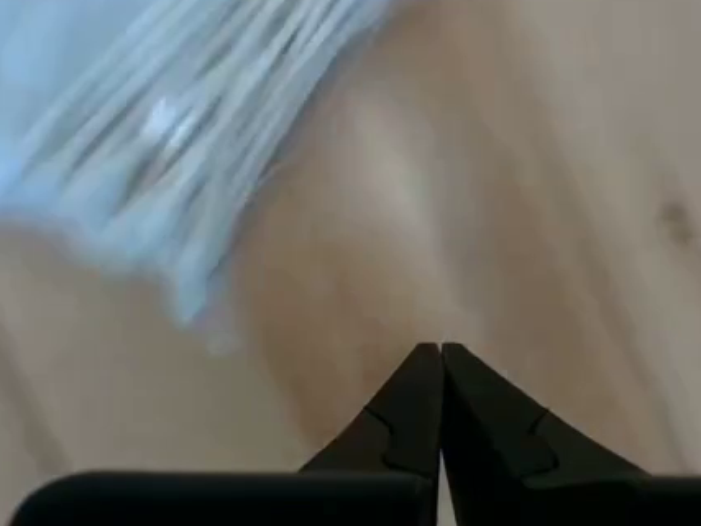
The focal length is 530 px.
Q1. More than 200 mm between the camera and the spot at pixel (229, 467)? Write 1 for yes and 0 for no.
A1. 0

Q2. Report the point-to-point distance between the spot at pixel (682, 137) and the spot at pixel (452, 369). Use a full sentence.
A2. The spot at pixel (452, 369) lies at a distance from the spot at pixel (682, 137) of about 87 mm.

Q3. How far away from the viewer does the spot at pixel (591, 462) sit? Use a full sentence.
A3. The camera sees the spot at pixel (591, 462) at a depth of 58 mm.

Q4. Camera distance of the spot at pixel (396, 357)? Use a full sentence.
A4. The depth at the spot at pixel (396, 357) is 115 mm.

